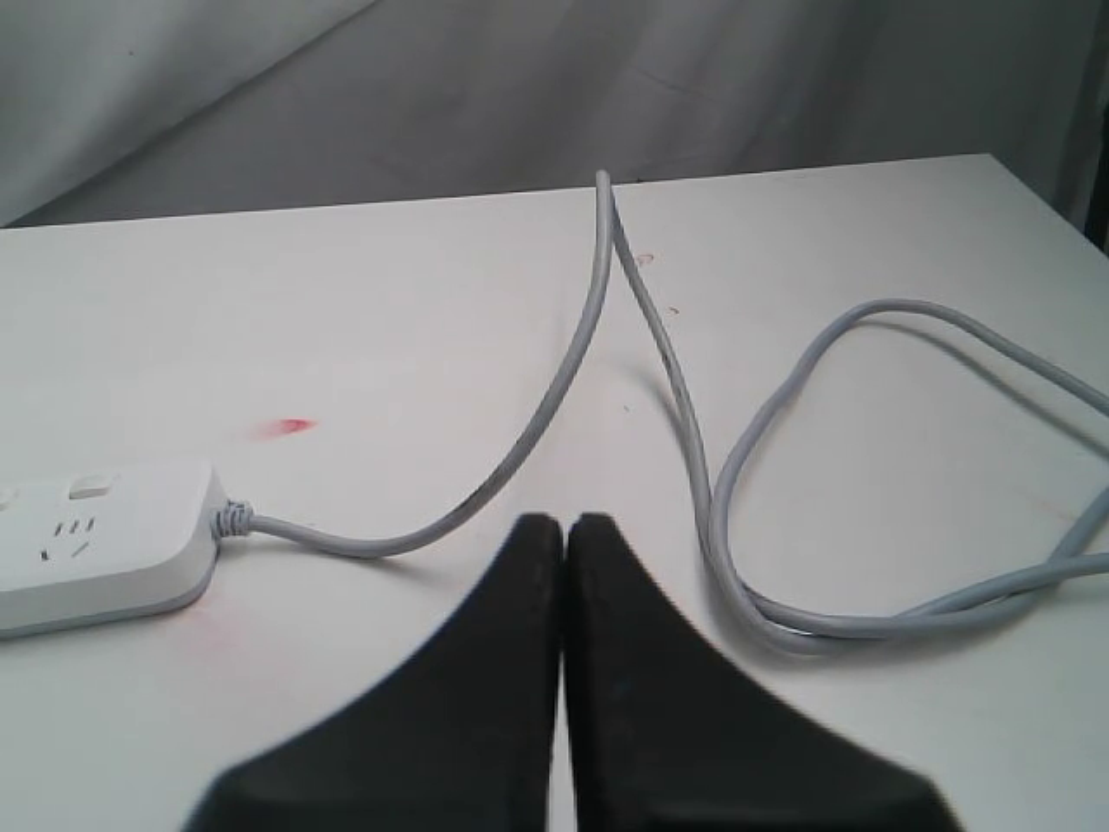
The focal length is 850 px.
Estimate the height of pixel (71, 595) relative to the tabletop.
Around 1.0 inches.
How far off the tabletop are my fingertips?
Around 6.7 inches.
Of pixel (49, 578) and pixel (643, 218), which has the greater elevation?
Pixel (49, 578).
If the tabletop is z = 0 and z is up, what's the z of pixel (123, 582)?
Around 1.0 inches.
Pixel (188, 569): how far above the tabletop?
Around 0.8 inches.
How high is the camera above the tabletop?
Around 10.5 inches.
